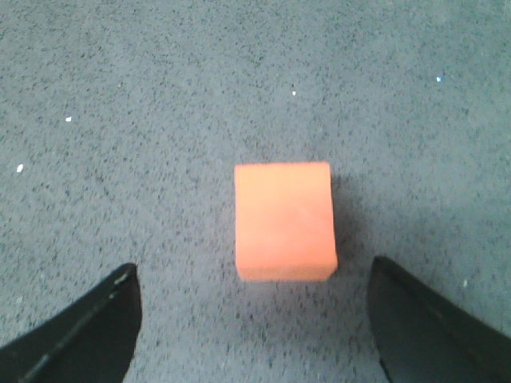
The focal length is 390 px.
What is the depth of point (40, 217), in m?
0.30
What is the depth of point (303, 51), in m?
0.35
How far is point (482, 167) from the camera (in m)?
0.30
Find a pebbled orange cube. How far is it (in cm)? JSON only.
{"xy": [284, 209], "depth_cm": 23.2}
